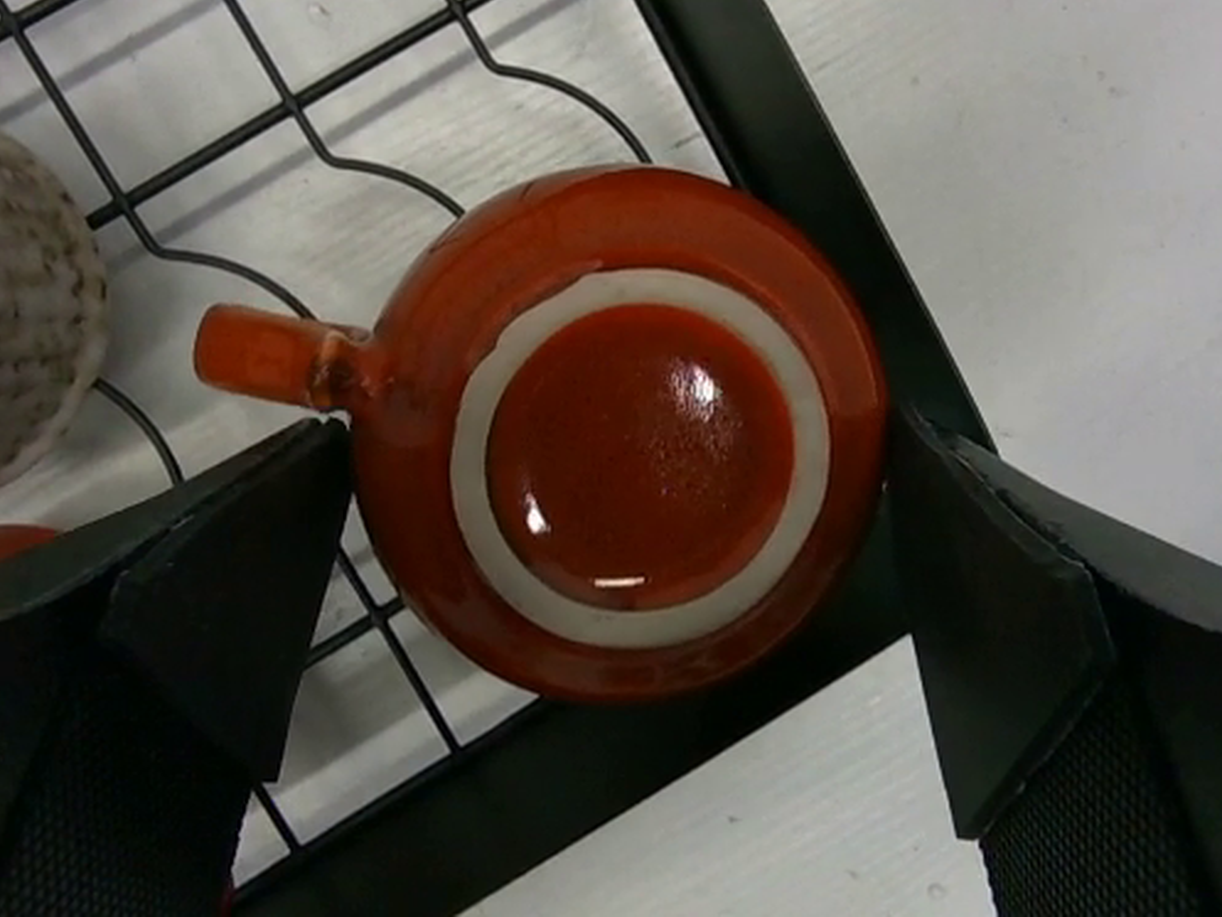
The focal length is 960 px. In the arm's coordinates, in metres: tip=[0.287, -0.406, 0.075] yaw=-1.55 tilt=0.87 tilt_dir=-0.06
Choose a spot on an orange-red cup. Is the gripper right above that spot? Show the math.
Orange-red cup: at (640, 431)
Where the gripper would land: (606, 493)
Offset right in the picture ≈ 0.003 m
Offset up in the picture ≈ 0.012 m
Picture right, in the arm's axes = (cos(yaw), sin(yaw)) = (cos(-1.55), sin(-1.55)) = (0.021, -1.000)
Picture up, in the arm's axes = (-sin(yaw), cos(yaw)) = (1.000, 0.021)
Move = offset right · picture right + offset up · picture up = 0.003 · (0.021, -1.000) + 0.012 · (1.000, 0.021) = (0.012, -0.003) m
Goal = tip + move = (0.287, -0.406) + (0.012, -0.003) = (0.299, -0.409) m
Distance to move = √(0.012² + (-0.003)²) = 0.012 m
Lined up (within 0.02 m)? 0.012 < 0.02, so yes
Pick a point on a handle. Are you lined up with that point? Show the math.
Handle: at (264, 352)
Where the gripper would land: (606, 493)
Offset right in the picture ≈ -0.048 m
Offset up in the picture ≈ 0.021 m
Picture right, in the arm's axes = (cos(yaw), sin(yaw)) = (cos(-1.55), sin(-1.55)) = (0.021, -1.000)
Picture up, in the arm's axes = (-sin(yaw), cos(yaw)) = (1.000, 0.021)
Move = offset right · picture right + offset up · picture up = -0.048 · (0.021, -1.000) + 0.021 · (1.000, 0.021) = (0.020, 0.048) m
Goal = tip + move = (0.287, -0.406) + (0.020, 0.048) = (0.307, -0.358) m
Distance to move = √(0.020² + 0.048²) = 0.052 m
Lined up (within 0.02 m)? 0.052 ≥ 0.02, so no
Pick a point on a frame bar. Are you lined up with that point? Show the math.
Frame bar: at (719, 8)
Where the gripper would land: (606, 493)
Offset right in the picture ≈ 0.016 m
Offset up in the picture ≈ 0.073 m
Picture right, in the arm's axes = (cos(yaw), sin(yaw)) = (cos(-1.55), sin(-1.55)) = (0.021, -1.000)
Picture up, in the arm's axes = (-sin(yaw), cos(yaw)) = (1.000, 0.021)
Move = offset right · picture right + offset up · picture up = 0.016 · (0.021, -1.000) + 0.073 · (1.000, 0.021) = (0.073, -0.014) m
Goal = tip + move = (0.287, -0.406) + (0.073, -0.014) = (0.360, -0.420) m
Distance to move = √(0.073² + (-0.014)²) = 0.074 m
Lined up (within 0.02 m)? 0.074 ≥ 0.02, so no
